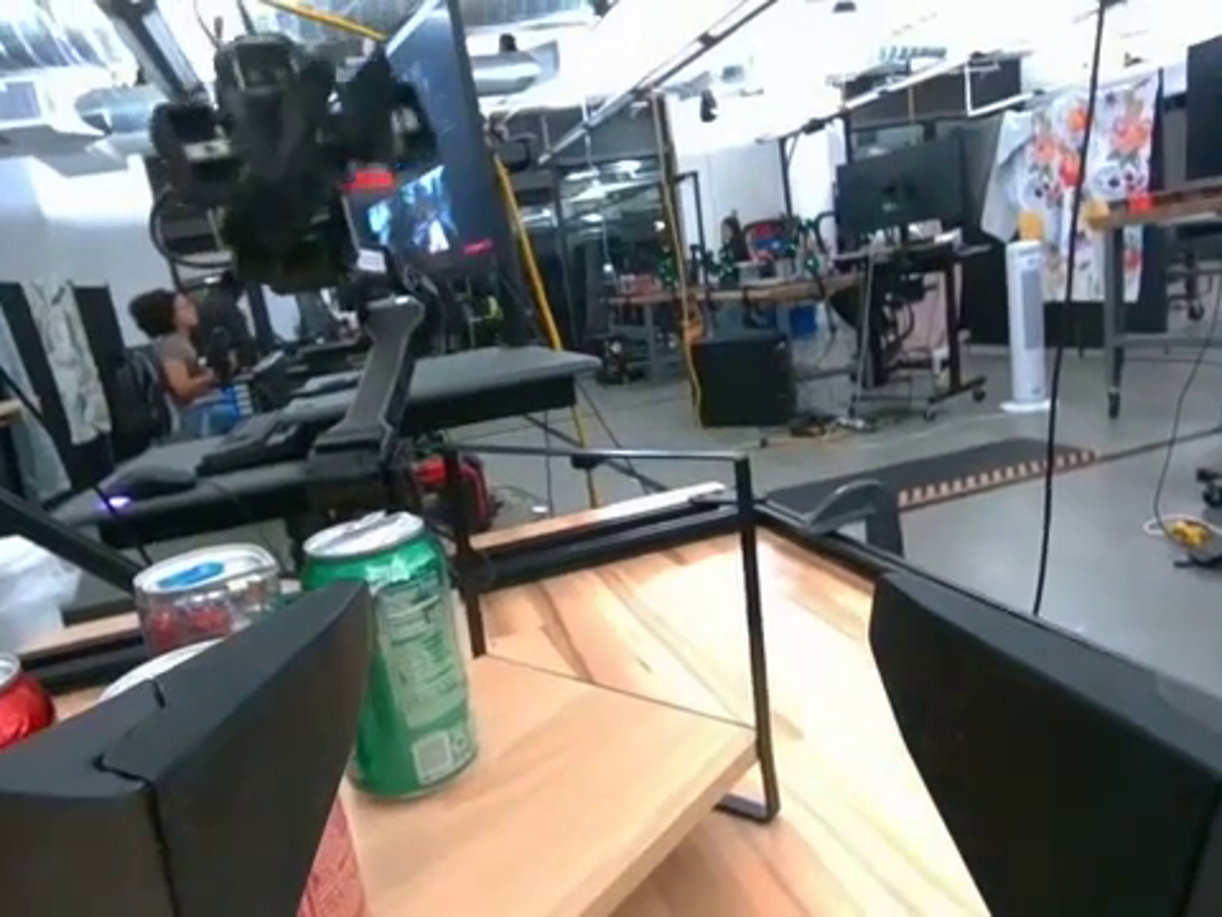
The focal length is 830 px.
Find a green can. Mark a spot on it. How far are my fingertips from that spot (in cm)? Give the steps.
Where the fingertips would meet: pixel (636, 603), depth ≈ 10.9 cm
Green can: pixel (395, 650), depth ≈ 36.0 cm
Ahead = object depth − fingertip depth = 36.0 − 10.9 = 25.1 cm
Right of the fingertips ≈ -8.1 cm
Down from the fingertips ≈ 6.4 cm
Straight-line distance = √(ahead² + right² + down²) = √(25.1² + (-8.1)² + 6.4²) = 27.1 cm
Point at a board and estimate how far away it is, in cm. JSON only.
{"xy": [589, 739], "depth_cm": 40.8}
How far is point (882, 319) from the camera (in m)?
4.587
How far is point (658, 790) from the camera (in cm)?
36.1
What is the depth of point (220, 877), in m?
0.072
